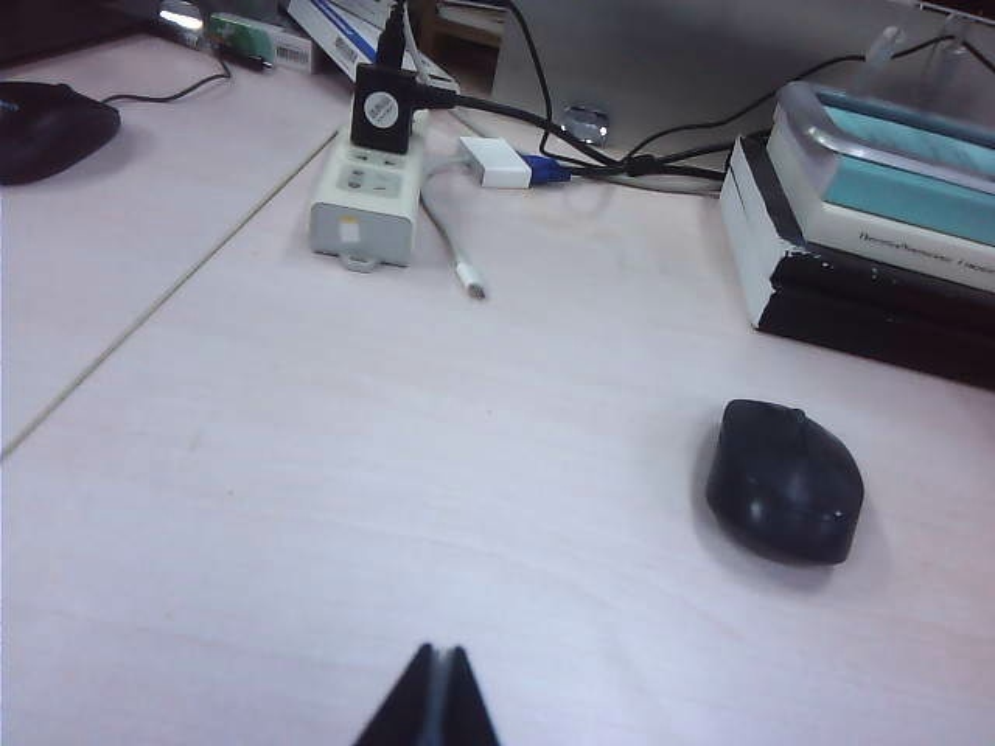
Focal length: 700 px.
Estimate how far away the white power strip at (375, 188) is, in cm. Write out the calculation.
Real span ≈ 5.6 cm
Edges: (319, 181), (419, 195)
Span in the image = √((419 − 319)² + (195 − 181)²) = 101 px
Depth = focal length × real span / span in the image = 700 × 5.6 / 101 = 38.8 cm
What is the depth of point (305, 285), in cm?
37.5
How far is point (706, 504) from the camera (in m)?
0.307
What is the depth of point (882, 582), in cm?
29.3
